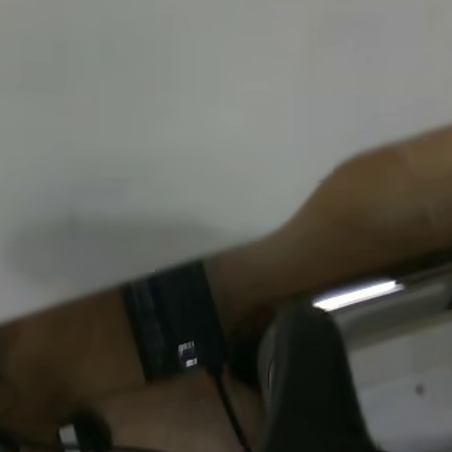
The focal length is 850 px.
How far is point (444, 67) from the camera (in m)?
0.427
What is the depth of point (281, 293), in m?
1.387
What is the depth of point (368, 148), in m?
0.426
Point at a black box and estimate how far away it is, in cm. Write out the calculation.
Position in the image: (176, 321)
Opposite edges: (134, 335), (214, 312)
Span in the image = sqrt((214 - 134)^2 + (335 - 312)^2) = 83 px
Physical span: about 12.6 cm
Distance = focal length * physical span / span in the image = 850 * 12.6 / 83 = 129.0 cm
